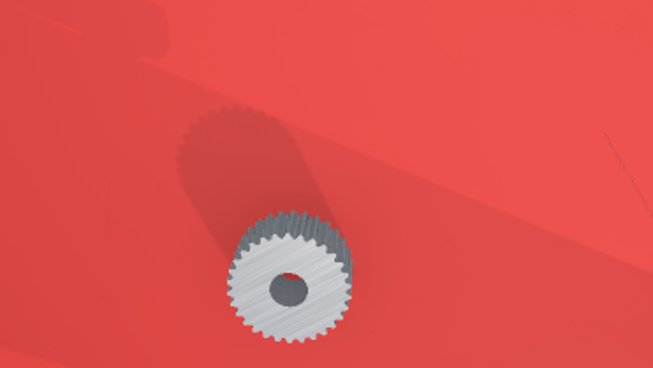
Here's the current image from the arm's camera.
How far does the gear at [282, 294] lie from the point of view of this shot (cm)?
Close to 22.3 cm.
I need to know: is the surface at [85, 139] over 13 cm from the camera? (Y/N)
Y
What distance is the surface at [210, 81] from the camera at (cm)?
Its depth is about 21.1 cm.
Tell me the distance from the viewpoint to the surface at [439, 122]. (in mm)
Looks like 212 mm.
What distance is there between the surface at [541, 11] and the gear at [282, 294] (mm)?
100 mm or so.
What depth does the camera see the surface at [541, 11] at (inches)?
I'd estimate 7.8 in.
